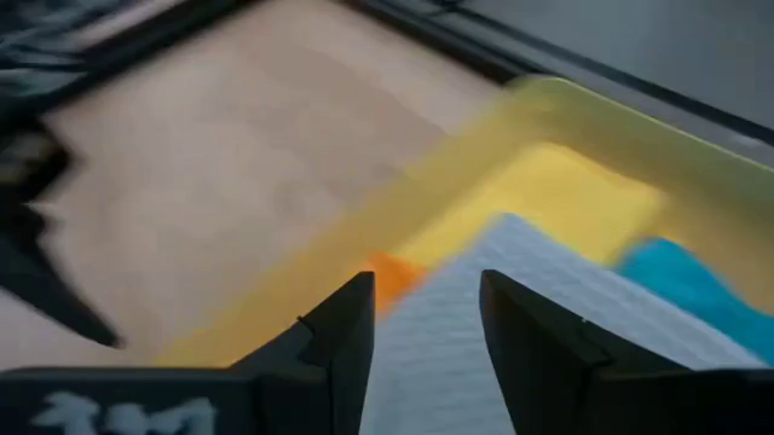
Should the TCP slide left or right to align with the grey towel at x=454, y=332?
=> right
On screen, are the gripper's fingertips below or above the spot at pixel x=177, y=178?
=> below
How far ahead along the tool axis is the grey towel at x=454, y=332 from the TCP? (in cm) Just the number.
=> 2.1
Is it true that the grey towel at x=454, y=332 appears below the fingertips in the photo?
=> yes
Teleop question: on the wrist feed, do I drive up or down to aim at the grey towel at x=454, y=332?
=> down
